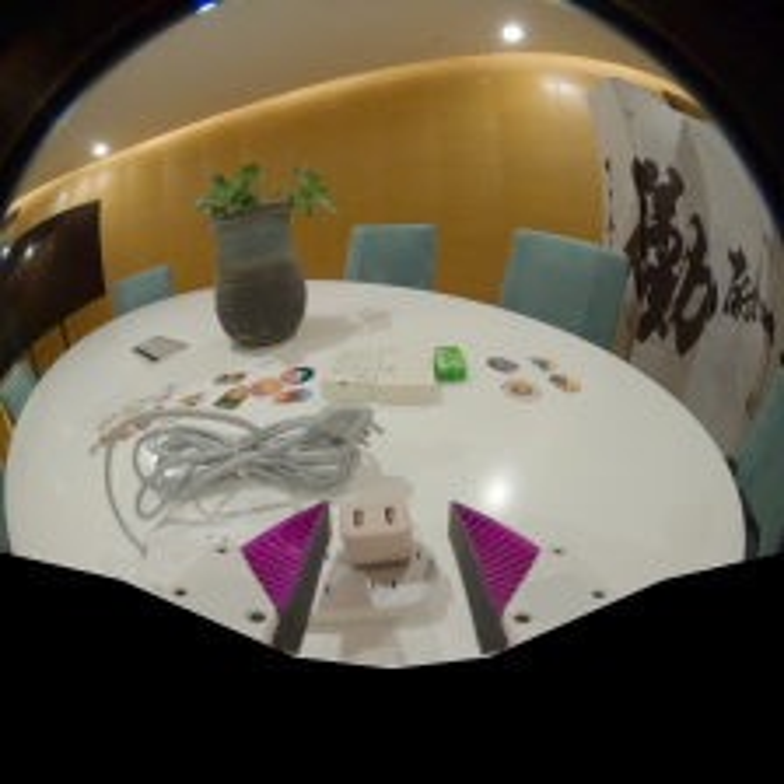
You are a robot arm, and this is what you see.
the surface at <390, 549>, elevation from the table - 2.3 inches
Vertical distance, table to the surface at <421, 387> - 0.9 inches
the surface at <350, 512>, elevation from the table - 3.0 inches
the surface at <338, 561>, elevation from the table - 1.2 inches
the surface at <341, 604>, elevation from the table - 1.2 inches
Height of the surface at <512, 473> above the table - 0.0 inches
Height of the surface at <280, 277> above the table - 5.4 inches
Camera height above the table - 8.7 inches
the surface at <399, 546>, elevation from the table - 2.4 inches
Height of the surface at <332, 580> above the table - 1.2 inches
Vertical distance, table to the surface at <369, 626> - 0.0 inches
